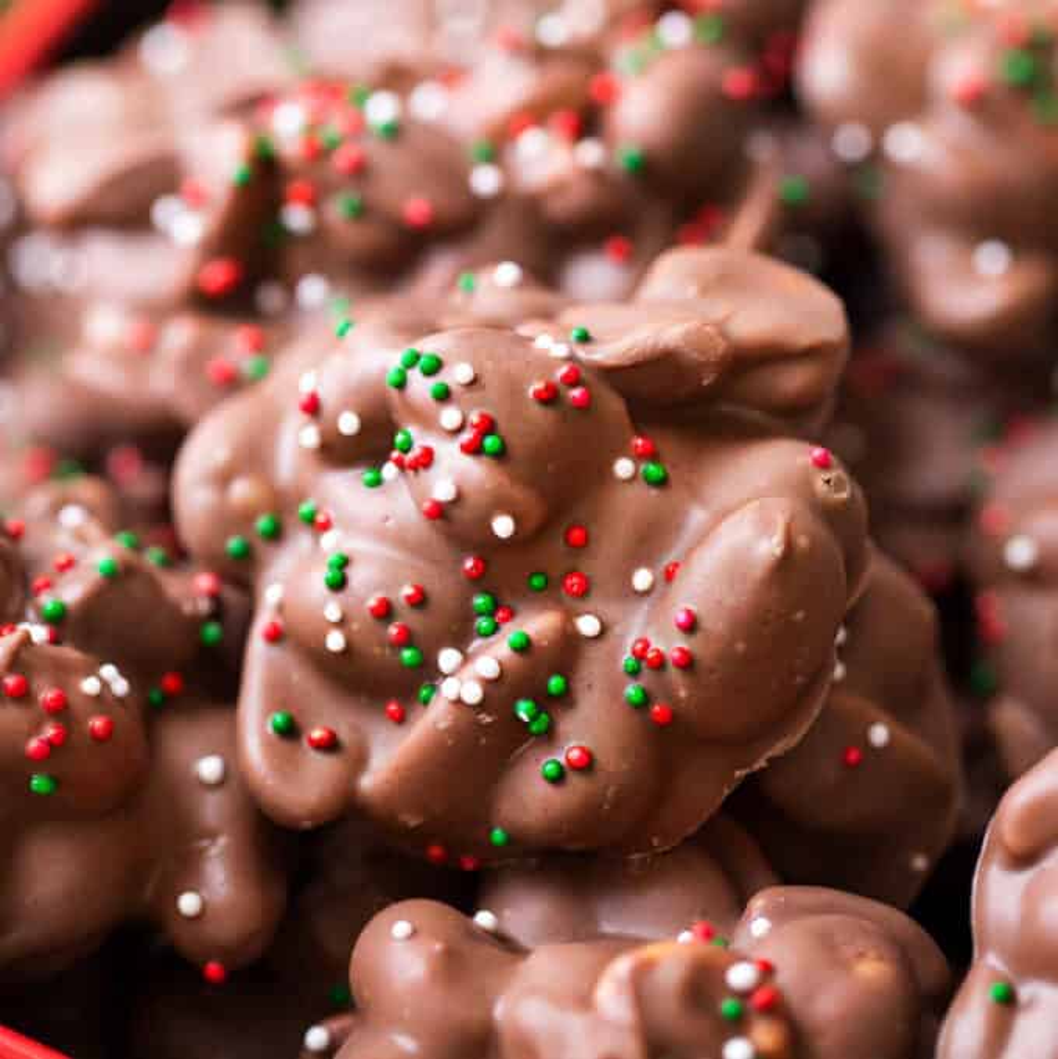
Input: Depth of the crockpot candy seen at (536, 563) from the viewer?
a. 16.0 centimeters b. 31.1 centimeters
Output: a
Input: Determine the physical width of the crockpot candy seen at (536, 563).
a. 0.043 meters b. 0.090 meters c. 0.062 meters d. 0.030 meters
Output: a
